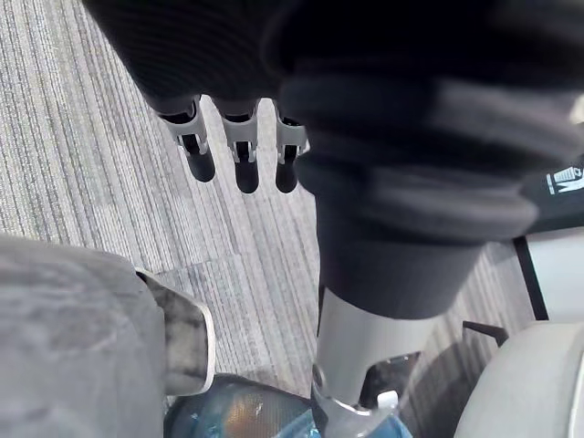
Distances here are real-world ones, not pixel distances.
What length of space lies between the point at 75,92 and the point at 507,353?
89.2cm

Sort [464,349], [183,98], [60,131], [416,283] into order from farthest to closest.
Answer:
[464,349] → [60,131] → [183,98] → [416,283]

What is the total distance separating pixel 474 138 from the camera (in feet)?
0.141

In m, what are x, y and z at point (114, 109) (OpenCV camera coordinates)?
(-0.270, -0.172, 0.404)

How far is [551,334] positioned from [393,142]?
75.8 centimetres

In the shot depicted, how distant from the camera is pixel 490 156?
0.045 m

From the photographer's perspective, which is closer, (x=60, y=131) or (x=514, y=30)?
(x=514, y=30)

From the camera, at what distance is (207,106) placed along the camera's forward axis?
49.2 cm

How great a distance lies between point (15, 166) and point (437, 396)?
93.2 centimetres

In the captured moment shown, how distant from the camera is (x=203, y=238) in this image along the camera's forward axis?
438 millimetres

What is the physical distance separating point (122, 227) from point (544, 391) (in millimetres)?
696

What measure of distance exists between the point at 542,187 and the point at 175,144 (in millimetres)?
1154

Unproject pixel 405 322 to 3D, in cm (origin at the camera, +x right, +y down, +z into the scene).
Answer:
(2.6, 2.3, 6.7)

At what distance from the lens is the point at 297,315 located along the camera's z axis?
0.507 m

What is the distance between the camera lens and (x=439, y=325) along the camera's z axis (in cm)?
77.7

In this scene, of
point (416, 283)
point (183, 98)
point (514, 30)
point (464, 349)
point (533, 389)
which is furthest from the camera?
point (464, 349)

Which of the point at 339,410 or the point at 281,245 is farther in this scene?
the point at 281,245

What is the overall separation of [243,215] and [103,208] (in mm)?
200

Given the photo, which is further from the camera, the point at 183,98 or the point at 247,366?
the point at 247,366

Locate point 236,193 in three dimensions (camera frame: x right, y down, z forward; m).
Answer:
(-0.111, -0.059, 0.490)

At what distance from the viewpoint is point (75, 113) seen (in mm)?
374

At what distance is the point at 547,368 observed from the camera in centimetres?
47.9

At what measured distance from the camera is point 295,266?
0.528 meters
